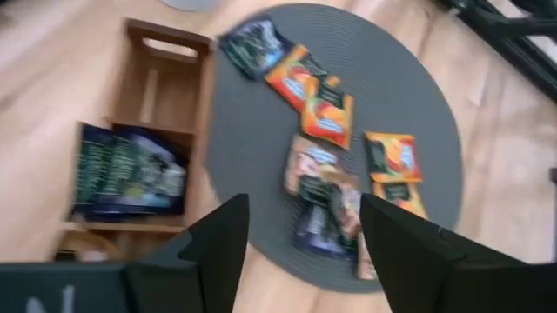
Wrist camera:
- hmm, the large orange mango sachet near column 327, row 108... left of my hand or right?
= right
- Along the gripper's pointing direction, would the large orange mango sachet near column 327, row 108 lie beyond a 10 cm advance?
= yes
